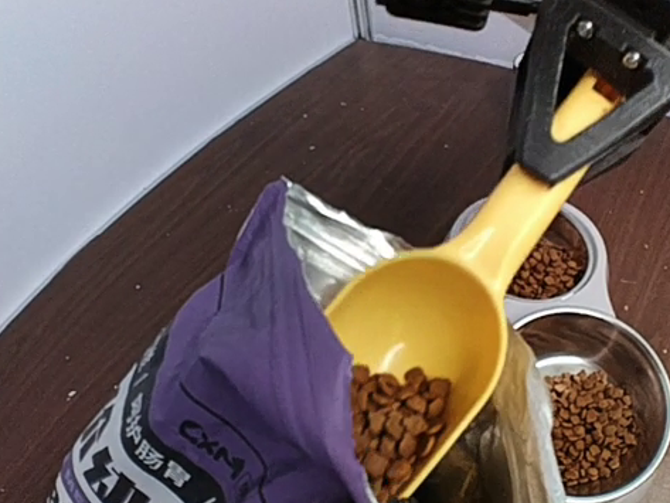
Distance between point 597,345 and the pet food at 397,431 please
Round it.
about 24 centimeters
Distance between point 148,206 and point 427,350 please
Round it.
about 54 centimeters
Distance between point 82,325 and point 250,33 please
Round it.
about 49 centimeters
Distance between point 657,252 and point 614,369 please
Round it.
about 19 centimeters
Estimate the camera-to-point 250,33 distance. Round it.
about 69 centimeters
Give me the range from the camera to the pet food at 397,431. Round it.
about 14 centimeters
